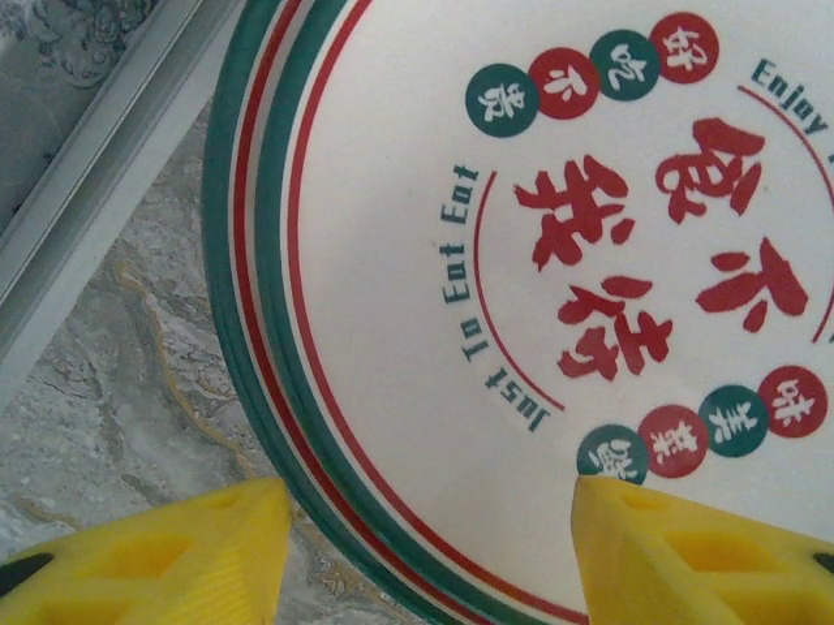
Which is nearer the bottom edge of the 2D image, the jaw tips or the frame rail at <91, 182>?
The jaw tips
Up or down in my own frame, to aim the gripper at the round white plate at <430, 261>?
Up
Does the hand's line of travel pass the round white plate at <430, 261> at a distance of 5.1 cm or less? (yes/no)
Yes
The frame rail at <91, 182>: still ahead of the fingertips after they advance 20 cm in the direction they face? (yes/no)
No
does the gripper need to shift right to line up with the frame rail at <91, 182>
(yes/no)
No
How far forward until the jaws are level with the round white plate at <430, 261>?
0.035 m
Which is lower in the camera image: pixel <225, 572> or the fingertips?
Pixel <225, 572>
